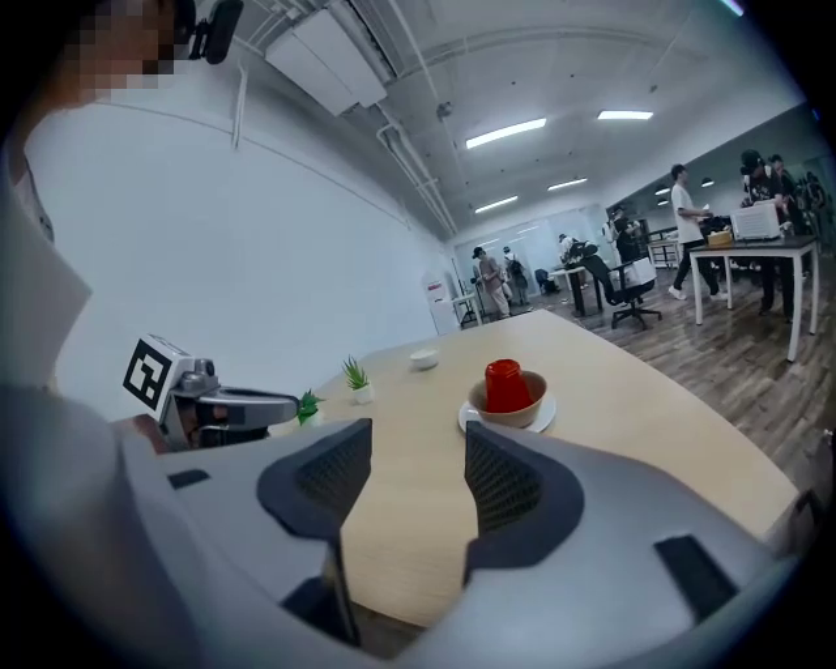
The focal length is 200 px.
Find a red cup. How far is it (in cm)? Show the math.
Pixel: (506, 388)
Edges: (486, 386), (526, 385)
Size in pixels = √((526 - 486)² + (386 - 385)²) = 40 px
True size ≈ 5.5 cm
Depth = focal length × true size / size in pixels = 200 × 5.5 / 40 = 27.5 cm
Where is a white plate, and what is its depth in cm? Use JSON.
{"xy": [546, 412], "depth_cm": 24.7}
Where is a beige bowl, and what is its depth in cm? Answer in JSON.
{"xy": [517, 418], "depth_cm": 22.4}
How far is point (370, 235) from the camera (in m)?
1.767
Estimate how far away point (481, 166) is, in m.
3.677
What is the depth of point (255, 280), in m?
0.687
